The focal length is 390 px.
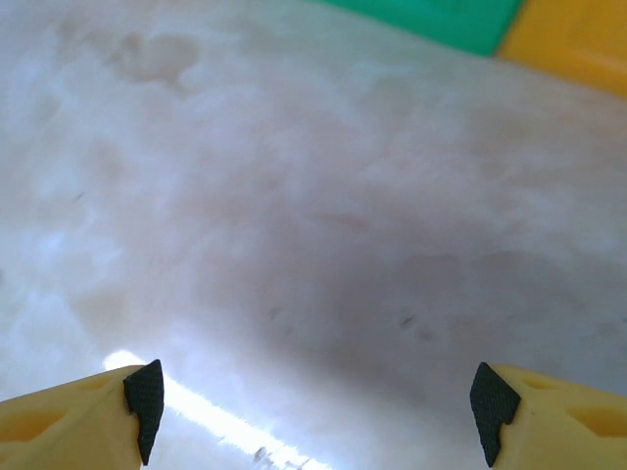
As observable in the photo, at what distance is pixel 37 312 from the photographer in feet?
0.556

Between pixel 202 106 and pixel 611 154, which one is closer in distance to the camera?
pixel 611 154

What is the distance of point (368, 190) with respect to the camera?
154 millimetres

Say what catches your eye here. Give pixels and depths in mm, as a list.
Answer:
- tabletop (294, 196): 159 mm

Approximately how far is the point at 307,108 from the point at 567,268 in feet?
0.390

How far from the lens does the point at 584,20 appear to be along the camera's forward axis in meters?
0.108

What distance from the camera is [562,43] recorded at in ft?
0.370

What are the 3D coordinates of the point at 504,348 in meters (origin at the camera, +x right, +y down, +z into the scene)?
(0.070, 0.040, 0.141)

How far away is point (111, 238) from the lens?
0.168m

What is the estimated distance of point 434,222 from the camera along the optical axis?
0.490 feet

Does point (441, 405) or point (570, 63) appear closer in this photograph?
point (570, 63)

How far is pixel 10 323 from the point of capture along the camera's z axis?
171 mm

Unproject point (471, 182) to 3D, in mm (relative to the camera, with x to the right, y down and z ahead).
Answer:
(61, -22, 149)

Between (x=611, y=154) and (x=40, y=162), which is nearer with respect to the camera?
(x=611, y=154)

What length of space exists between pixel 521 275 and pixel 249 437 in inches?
4.78

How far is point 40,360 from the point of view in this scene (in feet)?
0.547

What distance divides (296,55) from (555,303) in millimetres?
143
